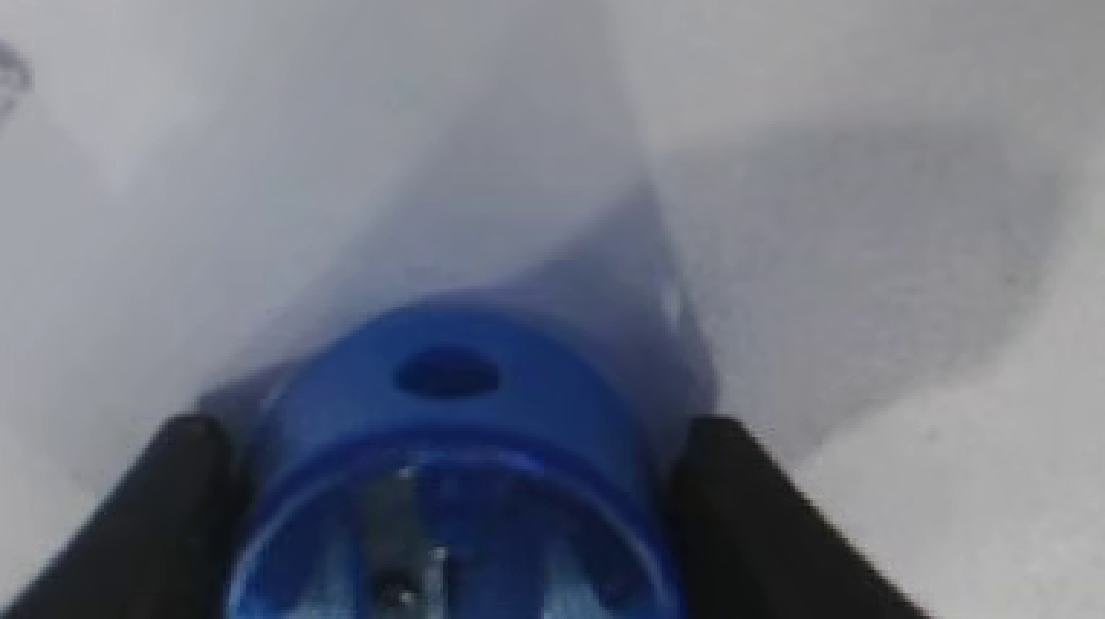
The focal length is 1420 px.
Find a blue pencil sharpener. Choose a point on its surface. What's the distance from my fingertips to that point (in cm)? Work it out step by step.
Where the fingertips would meet: at (443, 456), depth ≈ 12.1 cm
Blue pencil sharpener: at (446, 600), depth ≈ 10.3 cm
Forward = object depth - fingertip depth = 10.3 - 12.1 = -1.8 cm
Right of the fingertips ≈ 0.0 cm
Down from the fingertips ≈ 0.7 cm
Straight-line distance = √(forward² + right² + down²) = √((-1.8)² + 0.0² + 0.7²) = 1.9 cm
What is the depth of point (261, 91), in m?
0.108
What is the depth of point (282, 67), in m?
0.107
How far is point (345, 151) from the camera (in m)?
0.110
